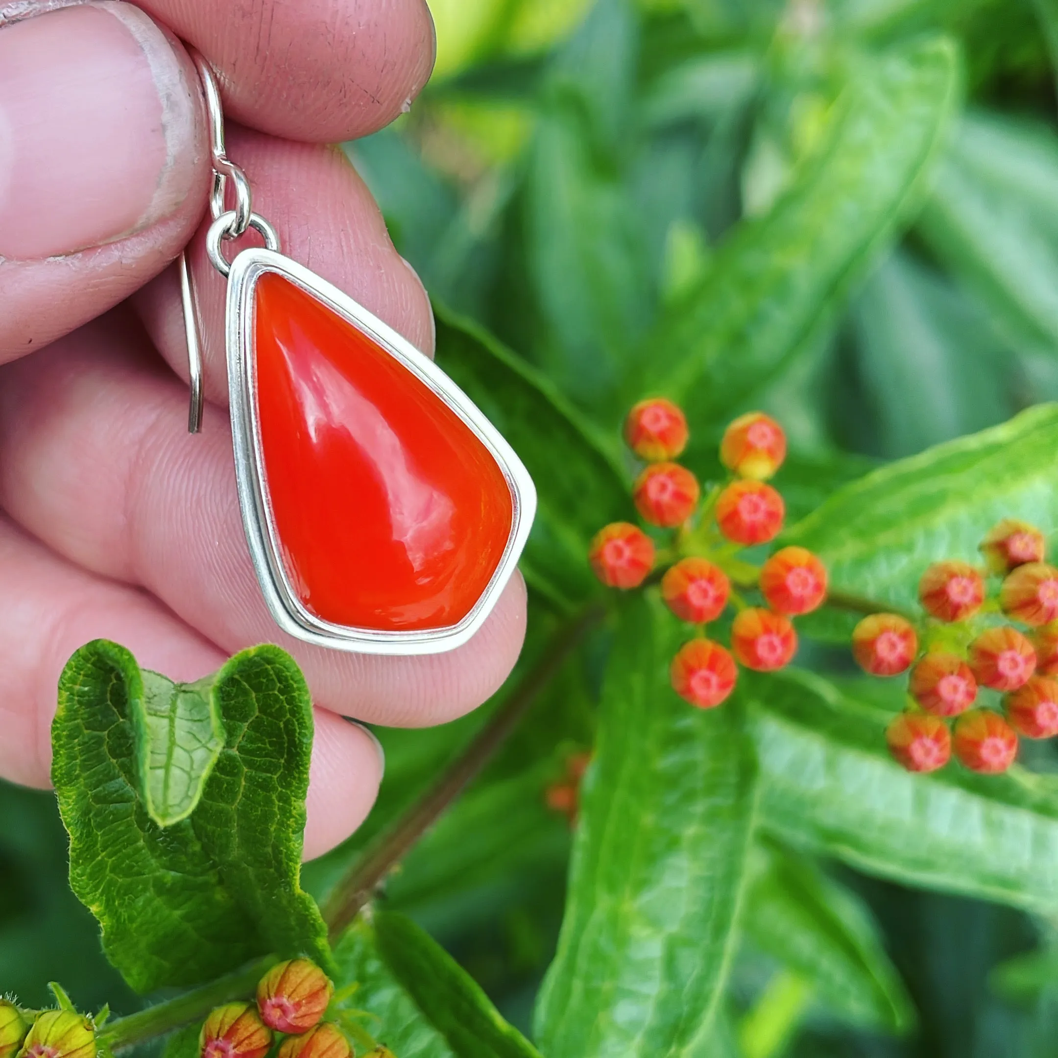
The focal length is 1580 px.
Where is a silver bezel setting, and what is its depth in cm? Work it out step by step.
Location: (255, 465)
Edge pixels: (246, 252), (436, 652)
Apparent size = √((436 − 246)² + (652 − 252)²) = 443 px
True size ≈ 3.3 cm
Distance = focal length × true size / apparent size = 1580 × 3.3 / 443 = 11.8 cm
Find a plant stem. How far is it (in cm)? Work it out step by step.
Location: (452, 777)
Edge pixels: (328, 923), (601, 605)
Apparent size = √((601 − 328)² + (923 − 605)²) = 419 px
True size ≈ 3.2 cm
Distance = focal length × true size / apparent size = 1580 × 3.2 / 419 = 12.1 cm
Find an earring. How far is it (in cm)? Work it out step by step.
Location: (352, 452)
Edge pixels: (192, 54), (454, 646)
Apparent size = √((454 − 192)² + (646 − 54)²) = 647 px
True size ≈ 4.7 cm
Distance = focal length × true size / apparent size = 1580 × 4.7 / 647 = 11.5 cm
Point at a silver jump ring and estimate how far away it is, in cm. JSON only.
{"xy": [228, 234], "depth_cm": 12.0}
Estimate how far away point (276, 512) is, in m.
0.12
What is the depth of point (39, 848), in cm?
16.5
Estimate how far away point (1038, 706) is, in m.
0.11
